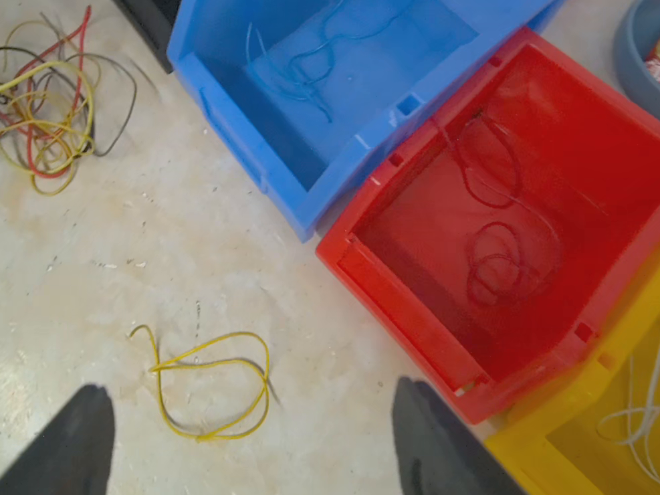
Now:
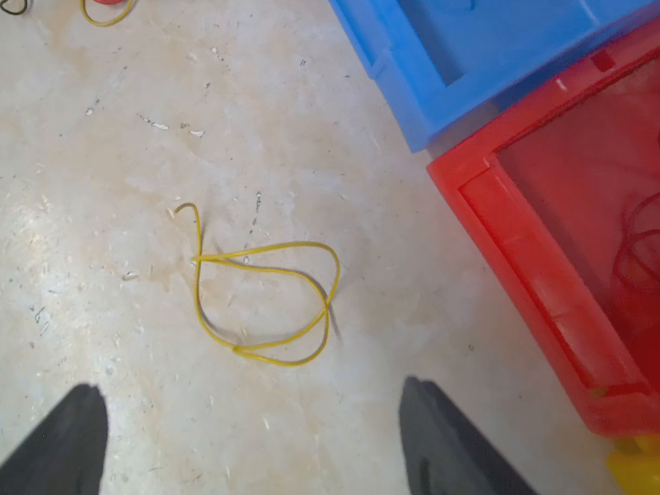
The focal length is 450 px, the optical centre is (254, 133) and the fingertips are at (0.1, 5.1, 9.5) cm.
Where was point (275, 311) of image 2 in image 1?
[226, 396]
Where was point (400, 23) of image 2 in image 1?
[269, 155]
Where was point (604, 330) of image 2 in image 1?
[453, 345]
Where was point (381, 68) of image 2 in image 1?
[265, 188]
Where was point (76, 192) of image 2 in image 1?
[47, 340]
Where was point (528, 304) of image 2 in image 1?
[404, 340]
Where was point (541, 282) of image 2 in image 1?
[406, 321]
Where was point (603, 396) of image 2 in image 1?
[465, 393]
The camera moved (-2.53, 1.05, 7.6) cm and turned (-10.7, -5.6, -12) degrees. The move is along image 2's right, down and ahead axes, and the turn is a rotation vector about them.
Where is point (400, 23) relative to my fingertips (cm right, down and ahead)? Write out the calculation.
Same point in image 1: (269, 155)
Lens distortion: small
Corrected for the turn = (269, 155) rotated by (10.7, 5.6, 12) degrees = (317, 78)
Disparity in x = 317 - 400 = -83 px
Pixels from centre = 317 - 254 = 63 px
Depth = (focal length * move right - pixels from centre * move ahead) / disparity = (450 * (-2.53) - 63 * 7.6) / (-83) = (-1138.5 - 478.8) / (-83) = -1617.3 / (-83) = 19.5 cm
Right of the camera: about 6.3 cm
Down from the camera: about -4.5 cm
From the fingertips = (right, down, depth) - fingertips = (6.3, -4.5, 19.5) - (0.1, 5.1, 9.5) = (6.2, -9.6, 10.0) cm
Between the fingers? no
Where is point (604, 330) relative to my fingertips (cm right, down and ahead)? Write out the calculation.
Same point in image 1: (453, 345)
Lens distortion: small
Corrected for the turn = (453, 345) rotated by (10.7, 5.6, 12) degrees = (451, 296)
Disparity in x = 451 - 604 = -153 px
Pixels from centre = 451 - 254 = 197 px
Depth = (focal length * move right - pixels from centre * move ahead) / disparity = (450 * (-2.53) - 197 * 7.6) / (-153) = (-1138.5 - 1497.2) / (-153) = -2635.7 / (-153) = 17.2 cm
Right of the camera: about 13.4 cm
Down from the camera: about 7.0 cm
From the fingertips = (right, down, depth) - fingertips = (13.4, 7.0, 17.2) - (0.1, 5.1, 9.5) = (13.3, 1.9, 7.7) cm
Between the fingers? no
